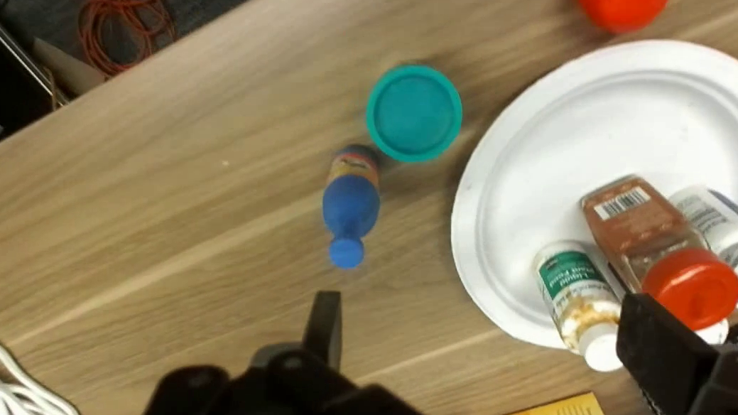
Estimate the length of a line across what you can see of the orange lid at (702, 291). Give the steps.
Actual size ≈ 4.6 cm
Edge pixels: (661, 259), (730, 314)
Apparent size = √((730 − 661)² + (314 − 259)²) = 88 px
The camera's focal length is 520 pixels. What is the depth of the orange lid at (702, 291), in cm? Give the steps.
Distance = focal length × actual size ÷ apparent size = 520 × 4.6 ÷ 88 = 27.2 cm
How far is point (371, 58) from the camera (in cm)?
31.3
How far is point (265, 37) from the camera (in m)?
0.308
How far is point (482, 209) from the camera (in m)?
0.345
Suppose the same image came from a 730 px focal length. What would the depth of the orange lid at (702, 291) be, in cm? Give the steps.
Distance = focal length × actual size ÷ apparent size = 730 × 4.6 ÷ 88 = 38.2 cm
